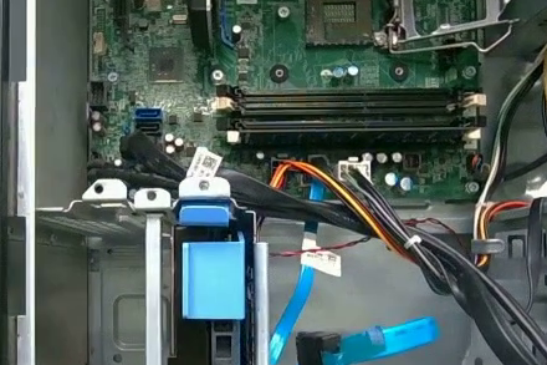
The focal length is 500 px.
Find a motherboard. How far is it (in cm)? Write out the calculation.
Position in the image: (251, 54)
Edge pixels: (91, 74), (479, 74)
Span in pixels = 479 - 91 = 388 px
Actual span ≈ 24.2 cm
Distance = focal length × actual span / span in pixels = 500 × 24.2 / 388 = 31.2 cm
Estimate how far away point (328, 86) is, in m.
0.308
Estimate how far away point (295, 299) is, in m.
0.253
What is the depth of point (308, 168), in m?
0.270
